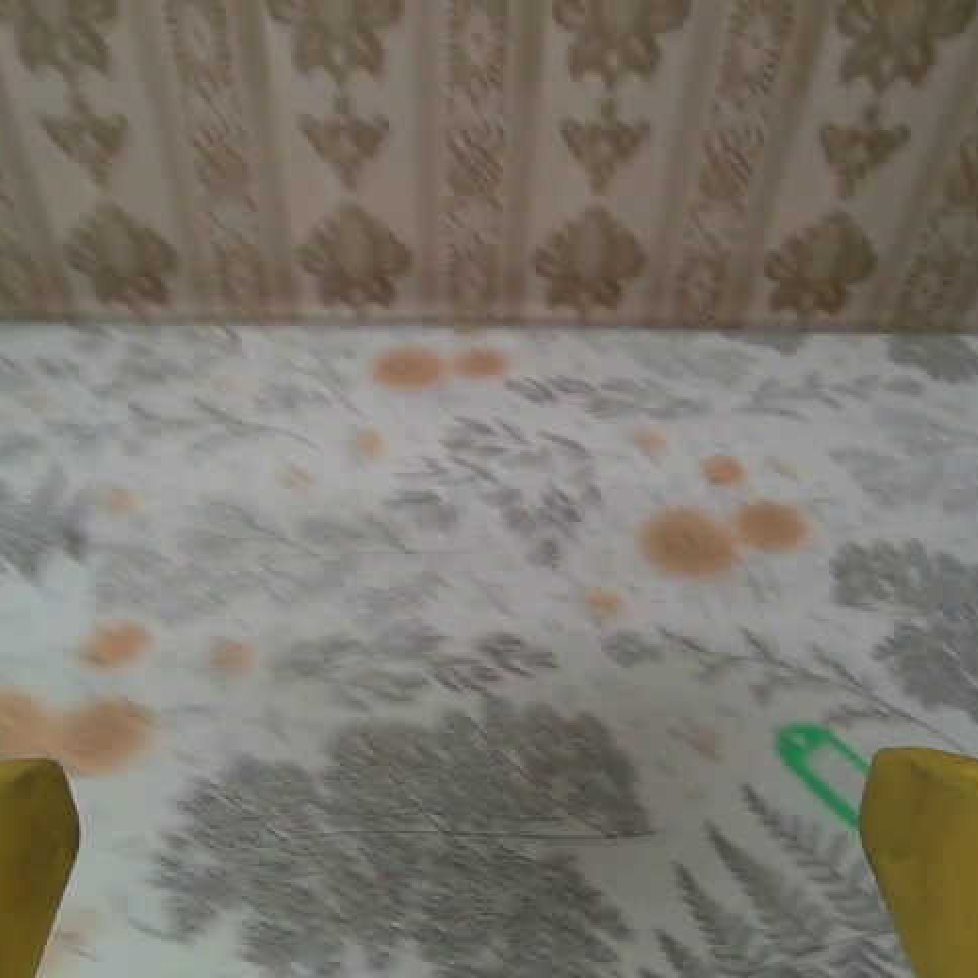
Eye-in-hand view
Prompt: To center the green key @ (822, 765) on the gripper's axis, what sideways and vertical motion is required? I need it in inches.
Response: 4.9 inches right / 5.0 inches down

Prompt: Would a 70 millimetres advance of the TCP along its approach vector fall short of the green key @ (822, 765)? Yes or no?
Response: Yes

